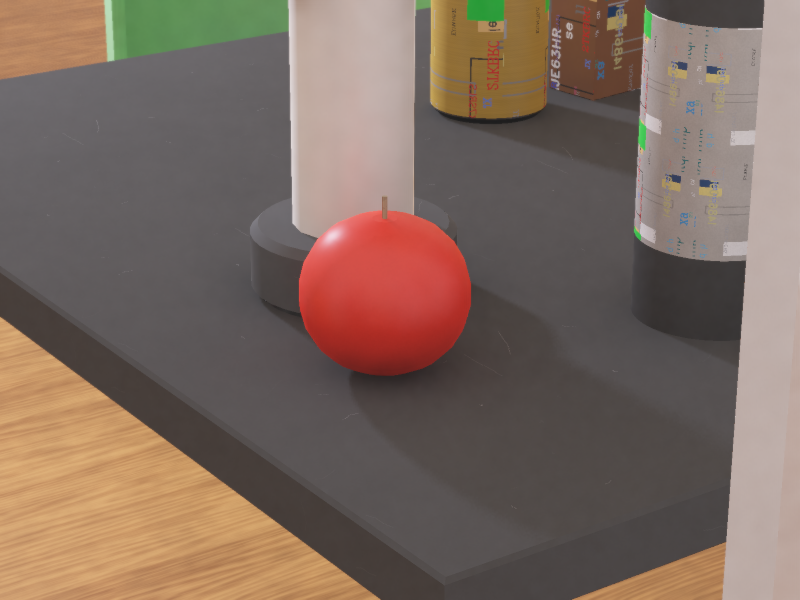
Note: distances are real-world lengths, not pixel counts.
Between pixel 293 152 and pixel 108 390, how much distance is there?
145 mm

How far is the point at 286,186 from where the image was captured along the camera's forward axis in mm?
1166

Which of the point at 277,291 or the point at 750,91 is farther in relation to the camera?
the point at 277,291

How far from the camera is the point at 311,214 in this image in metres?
0.985

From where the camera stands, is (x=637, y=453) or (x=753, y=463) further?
(x=637, y=453)

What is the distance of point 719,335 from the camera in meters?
0.958

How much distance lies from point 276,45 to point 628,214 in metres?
0.415

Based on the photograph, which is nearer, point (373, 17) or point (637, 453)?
point (637, 453)

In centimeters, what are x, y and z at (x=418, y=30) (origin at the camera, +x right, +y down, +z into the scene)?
(1.4, -19.7, 149.4)

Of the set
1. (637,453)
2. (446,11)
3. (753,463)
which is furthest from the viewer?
(446,11)

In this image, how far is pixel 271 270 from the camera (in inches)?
38.70

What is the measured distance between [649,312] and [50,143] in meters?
0.437

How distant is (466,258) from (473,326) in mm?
91

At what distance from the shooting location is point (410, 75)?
3.182 feet

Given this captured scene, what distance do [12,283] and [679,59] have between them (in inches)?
14.01

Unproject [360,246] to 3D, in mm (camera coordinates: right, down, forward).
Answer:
(-17, -23, 888)

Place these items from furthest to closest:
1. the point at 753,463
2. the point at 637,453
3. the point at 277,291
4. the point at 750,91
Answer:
1. the point at 277,291
2. the point at 750,91
3. the point at 637,453
4. the point at 753,463

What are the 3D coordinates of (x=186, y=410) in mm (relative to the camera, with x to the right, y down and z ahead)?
(-94, 49, 899)

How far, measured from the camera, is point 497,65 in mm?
1261

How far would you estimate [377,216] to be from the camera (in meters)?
0.907

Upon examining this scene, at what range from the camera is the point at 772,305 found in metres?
0.559

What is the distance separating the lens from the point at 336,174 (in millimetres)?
970

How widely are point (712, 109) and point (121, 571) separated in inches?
53.50
